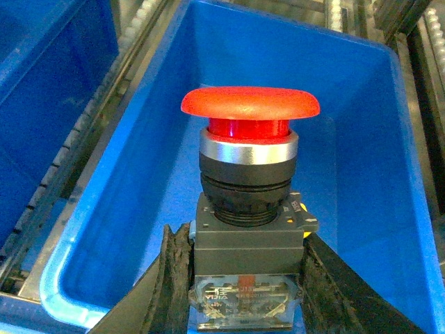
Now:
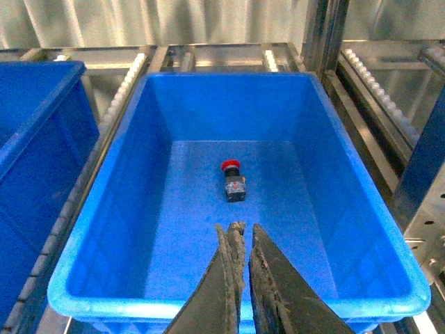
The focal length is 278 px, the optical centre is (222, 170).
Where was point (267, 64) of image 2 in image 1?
[329, 4]
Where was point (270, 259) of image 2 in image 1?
on the gripper
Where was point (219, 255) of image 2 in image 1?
on the gripper
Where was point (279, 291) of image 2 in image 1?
on the gripper
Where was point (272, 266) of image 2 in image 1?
on the gripper
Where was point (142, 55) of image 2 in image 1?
out of view
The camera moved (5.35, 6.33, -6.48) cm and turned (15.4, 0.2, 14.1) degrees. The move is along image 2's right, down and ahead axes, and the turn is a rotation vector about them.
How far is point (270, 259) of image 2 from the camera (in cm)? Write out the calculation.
Same point in image 1: it moves with the camera, so can't triangulate
Depth by eye ≈ 7.8 cm
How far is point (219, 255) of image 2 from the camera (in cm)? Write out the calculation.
Same point in image 1: it moves with the camera, so can't triangulate
Depth by eye ≈ 7.9 cm
